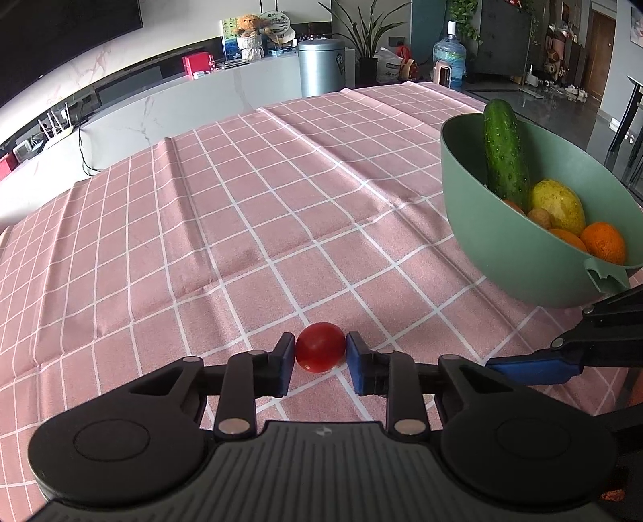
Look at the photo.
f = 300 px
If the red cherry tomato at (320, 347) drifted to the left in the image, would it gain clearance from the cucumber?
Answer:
yes
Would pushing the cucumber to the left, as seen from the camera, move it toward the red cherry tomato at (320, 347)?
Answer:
yes
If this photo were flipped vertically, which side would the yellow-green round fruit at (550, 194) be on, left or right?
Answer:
right
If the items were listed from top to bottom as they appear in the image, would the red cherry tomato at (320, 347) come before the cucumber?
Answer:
no
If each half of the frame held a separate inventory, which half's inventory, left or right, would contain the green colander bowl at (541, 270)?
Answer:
right
